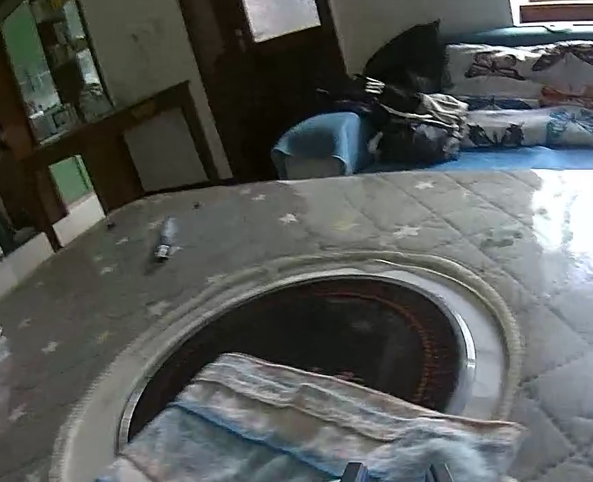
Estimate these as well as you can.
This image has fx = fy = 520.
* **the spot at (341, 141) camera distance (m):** 1.5
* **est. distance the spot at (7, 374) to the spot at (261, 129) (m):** 2.6
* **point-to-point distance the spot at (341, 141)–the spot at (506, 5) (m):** 1.0
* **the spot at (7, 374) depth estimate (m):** 0.5
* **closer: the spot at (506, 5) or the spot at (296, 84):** spot at (506, 5)
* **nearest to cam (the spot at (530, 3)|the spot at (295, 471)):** spot at (295, 471)
